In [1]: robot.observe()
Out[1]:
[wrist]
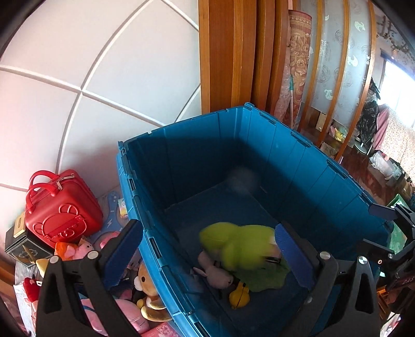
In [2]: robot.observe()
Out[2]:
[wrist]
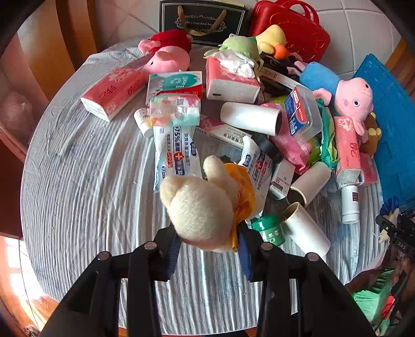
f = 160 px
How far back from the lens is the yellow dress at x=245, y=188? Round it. ~12 cm.
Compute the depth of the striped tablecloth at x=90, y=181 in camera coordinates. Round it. ~21 cm.
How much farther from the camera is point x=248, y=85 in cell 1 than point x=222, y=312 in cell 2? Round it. 41 cm.
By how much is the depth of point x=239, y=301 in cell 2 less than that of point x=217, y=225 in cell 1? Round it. 20 cm.
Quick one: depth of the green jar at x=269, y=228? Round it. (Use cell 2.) ~19 cm.
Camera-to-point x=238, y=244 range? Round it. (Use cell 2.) ~10 cm.
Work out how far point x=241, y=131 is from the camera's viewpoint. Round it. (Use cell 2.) ~26 cm.
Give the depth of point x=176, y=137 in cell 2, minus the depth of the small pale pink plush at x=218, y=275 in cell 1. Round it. -12 cm.
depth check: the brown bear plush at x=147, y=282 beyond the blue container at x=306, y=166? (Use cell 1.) Nope.
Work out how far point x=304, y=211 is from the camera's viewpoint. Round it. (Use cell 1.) ~39 cm.
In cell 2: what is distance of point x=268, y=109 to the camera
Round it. ~21 cm.
